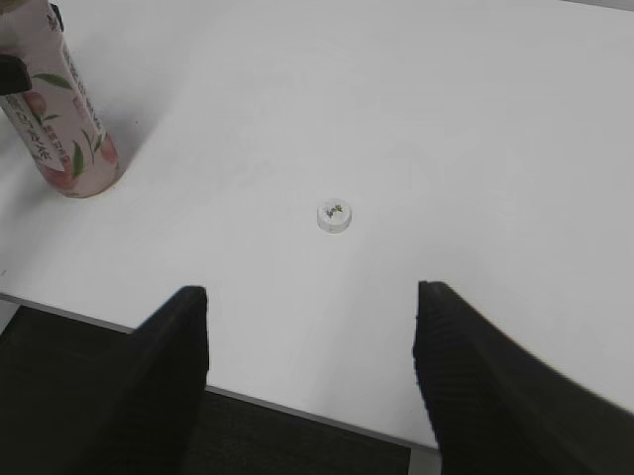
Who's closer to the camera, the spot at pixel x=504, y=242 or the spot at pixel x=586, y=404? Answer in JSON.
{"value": "spot at pixel x=586, y=404"}
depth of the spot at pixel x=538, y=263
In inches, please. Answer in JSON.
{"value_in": 16.0}
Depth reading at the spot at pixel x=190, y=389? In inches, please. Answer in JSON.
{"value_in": 4.1}
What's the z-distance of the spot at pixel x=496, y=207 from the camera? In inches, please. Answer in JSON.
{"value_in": 17.4}
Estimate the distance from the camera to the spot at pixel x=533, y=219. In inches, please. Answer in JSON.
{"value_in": 17.1}
